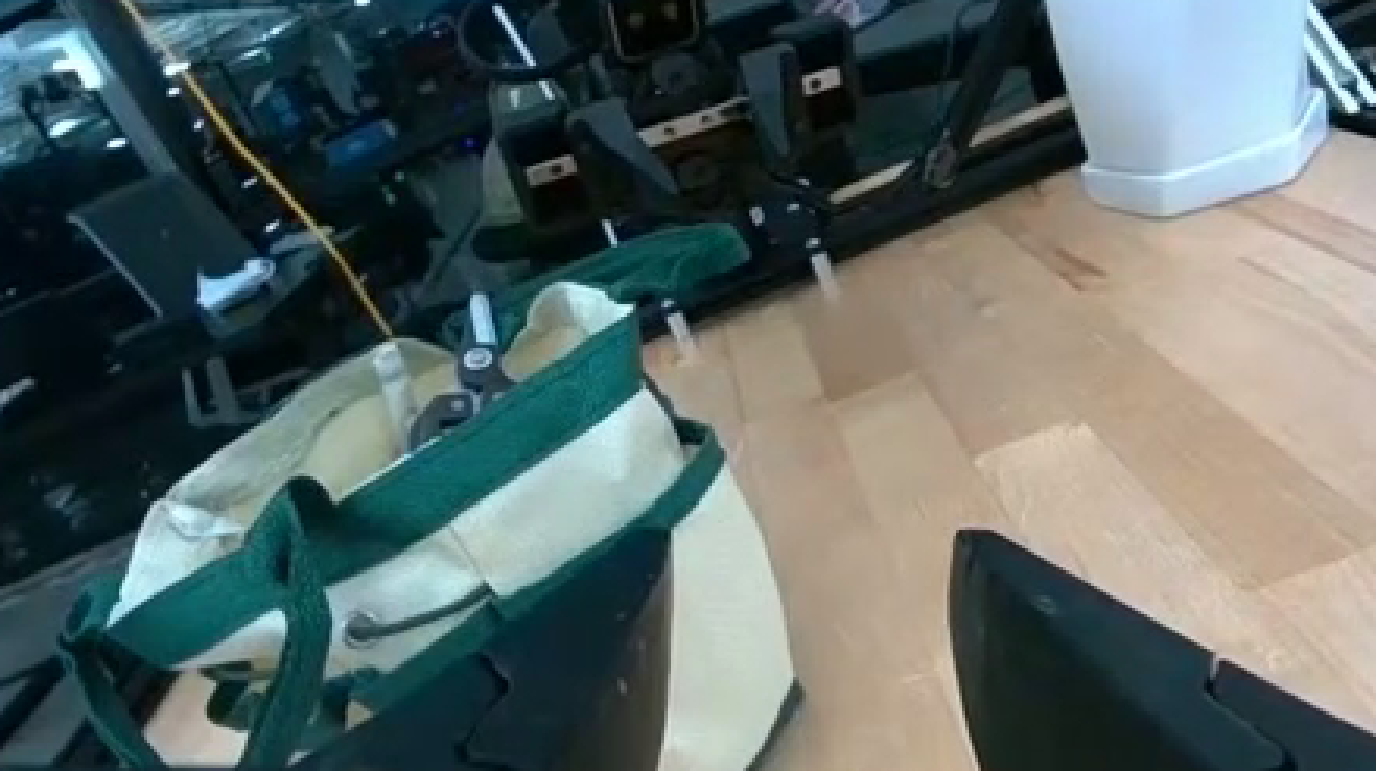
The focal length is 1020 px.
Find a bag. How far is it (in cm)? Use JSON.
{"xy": [340, 559], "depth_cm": 26.2}
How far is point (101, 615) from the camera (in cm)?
29.3
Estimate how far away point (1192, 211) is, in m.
0.57
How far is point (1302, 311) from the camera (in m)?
0.44
